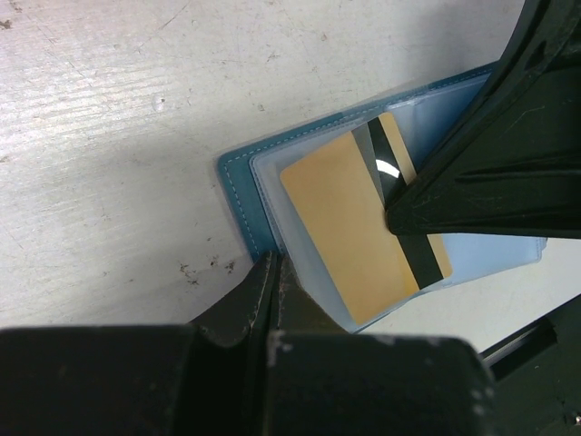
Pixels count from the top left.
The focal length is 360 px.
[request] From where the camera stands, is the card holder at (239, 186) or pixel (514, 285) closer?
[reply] Between the card holder at (239, 186) and pixel (514, 285), the one closer to the camera is the card holder at (239, 186).
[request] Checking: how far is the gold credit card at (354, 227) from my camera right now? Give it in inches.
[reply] The camera depth at the gold credit card at (354, 227) is 6.1 inches.
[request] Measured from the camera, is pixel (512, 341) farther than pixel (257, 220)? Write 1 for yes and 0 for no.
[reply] 1
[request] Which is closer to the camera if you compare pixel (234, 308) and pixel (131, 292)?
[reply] Comparing pixel (234, 308) with pixel (131, 292), the nearer to the camera is pixel (234, 308).
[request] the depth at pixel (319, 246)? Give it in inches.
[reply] Relative to the camera, pixel (319, 246) sits at a depth of 6.0 inches.
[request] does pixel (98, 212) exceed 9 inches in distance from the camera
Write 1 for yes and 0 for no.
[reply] 0
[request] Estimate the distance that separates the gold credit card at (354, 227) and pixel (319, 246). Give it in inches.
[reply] The gold credit card at (354, 227) and pixel (319, 246) are 0.7 inches apart.
